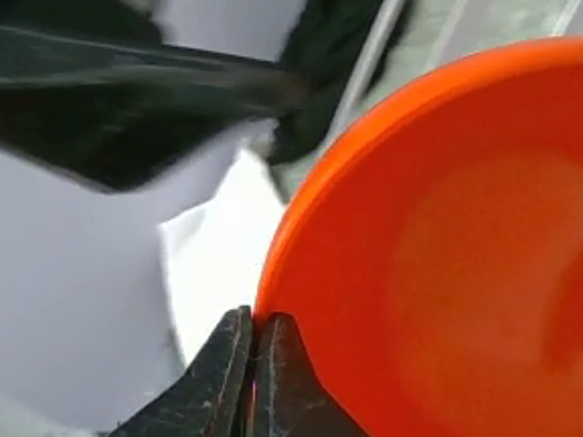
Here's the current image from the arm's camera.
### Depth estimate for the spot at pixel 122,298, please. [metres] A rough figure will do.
~0.98 m.

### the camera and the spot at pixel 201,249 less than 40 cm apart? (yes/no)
No.

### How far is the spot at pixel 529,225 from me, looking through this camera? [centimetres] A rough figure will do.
~17 cm.

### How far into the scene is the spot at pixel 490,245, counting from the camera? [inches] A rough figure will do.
~7 in.

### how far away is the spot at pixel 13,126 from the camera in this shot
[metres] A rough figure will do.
~0.22 m.

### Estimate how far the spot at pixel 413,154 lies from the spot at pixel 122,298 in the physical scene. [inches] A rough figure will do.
~34 in.

